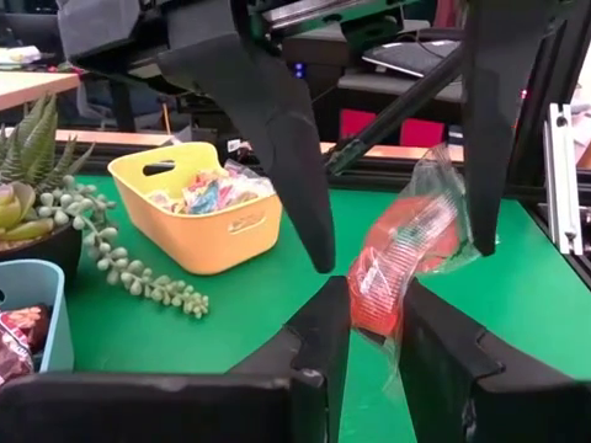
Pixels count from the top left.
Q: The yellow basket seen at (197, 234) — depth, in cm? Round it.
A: 28 cm
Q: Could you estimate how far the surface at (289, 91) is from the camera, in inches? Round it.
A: 5 in
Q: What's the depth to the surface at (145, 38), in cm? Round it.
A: 12 cm
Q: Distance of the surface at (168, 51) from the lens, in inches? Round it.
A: 4 in
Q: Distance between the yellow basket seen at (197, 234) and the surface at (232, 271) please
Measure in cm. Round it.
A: 5 cm
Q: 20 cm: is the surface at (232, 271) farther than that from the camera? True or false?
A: true
